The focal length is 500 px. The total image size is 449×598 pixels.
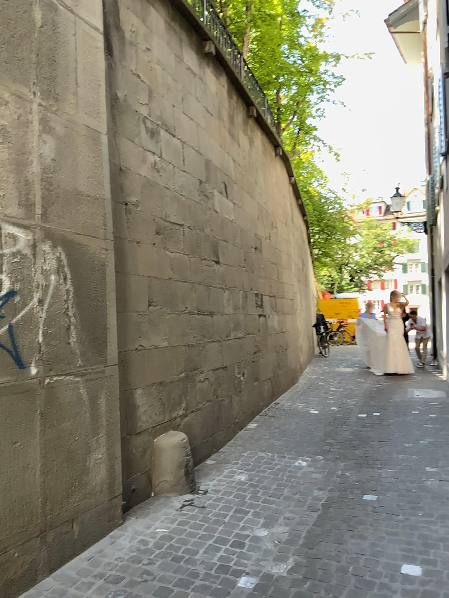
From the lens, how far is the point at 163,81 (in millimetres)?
4750

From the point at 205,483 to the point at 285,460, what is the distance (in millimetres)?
905

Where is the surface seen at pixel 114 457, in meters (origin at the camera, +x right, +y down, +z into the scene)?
(-0.79, 1.14, 3.55)

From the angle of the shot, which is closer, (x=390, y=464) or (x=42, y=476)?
(x=42, y=476)

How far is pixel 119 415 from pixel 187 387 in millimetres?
1129

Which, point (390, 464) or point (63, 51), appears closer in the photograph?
point (63, 51)

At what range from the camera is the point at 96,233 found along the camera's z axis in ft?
11.3

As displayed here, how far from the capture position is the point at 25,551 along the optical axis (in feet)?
9.06

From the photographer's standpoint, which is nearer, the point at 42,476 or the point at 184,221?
the point at 42,476

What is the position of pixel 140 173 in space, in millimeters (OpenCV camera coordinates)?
(-713, -1043, 4184)

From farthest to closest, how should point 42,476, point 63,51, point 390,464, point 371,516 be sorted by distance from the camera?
point 390,464
point 371,516
point 63,51
point 42,476

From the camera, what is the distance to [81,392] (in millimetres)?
3223

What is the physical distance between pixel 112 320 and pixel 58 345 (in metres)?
0.52

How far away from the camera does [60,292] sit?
3.10 meters

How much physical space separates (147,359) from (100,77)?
2.17 metres

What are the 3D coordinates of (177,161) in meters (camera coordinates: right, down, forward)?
(-0.47, -1.33, 4.88)

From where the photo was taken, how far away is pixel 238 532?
336cm

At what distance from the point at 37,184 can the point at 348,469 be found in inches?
136

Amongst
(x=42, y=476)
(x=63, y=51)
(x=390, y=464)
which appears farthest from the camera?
(x=390, y=464)

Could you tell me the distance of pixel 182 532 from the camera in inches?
132

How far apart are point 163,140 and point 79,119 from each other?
1.39 meters

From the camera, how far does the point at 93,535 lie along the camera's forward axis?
10.7 feet

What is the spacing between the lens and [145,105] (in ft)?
14.2
